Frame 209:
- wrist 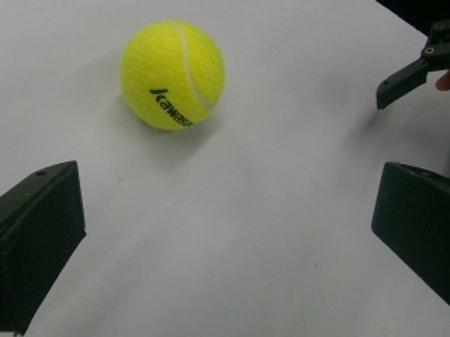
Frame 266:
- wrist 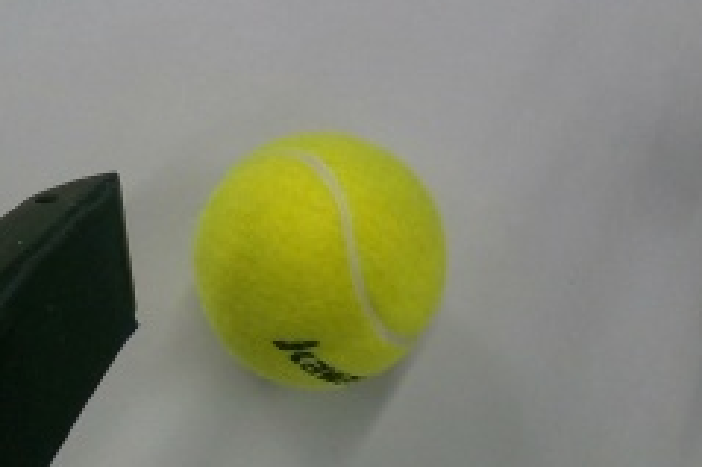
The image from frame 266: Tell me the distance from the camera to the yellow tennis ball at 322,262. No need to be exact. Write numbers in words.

fourteen centimetres

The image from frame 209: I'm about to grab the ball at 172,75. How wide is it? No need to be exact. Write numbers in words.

six centimetres

